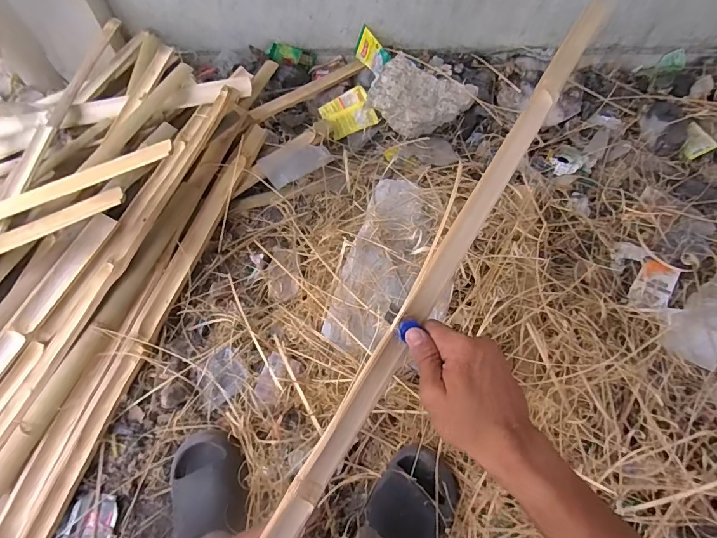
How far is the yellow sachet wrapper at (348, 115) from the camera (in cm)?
98.0
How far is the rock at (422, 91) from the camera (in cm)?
93.9
